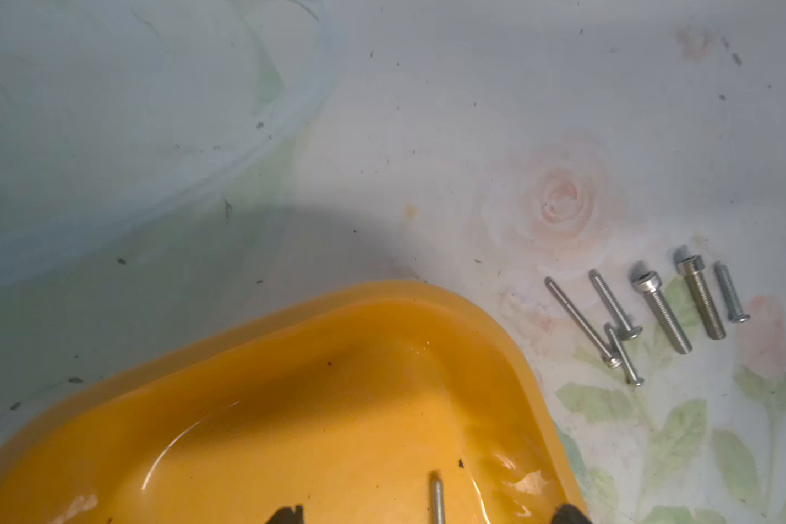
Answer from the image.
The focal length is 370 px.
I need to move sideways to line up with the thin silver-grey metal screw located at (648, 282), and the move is 5.0 inches to the right.
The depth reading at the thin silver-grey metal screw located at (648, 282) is 8.3 inches.
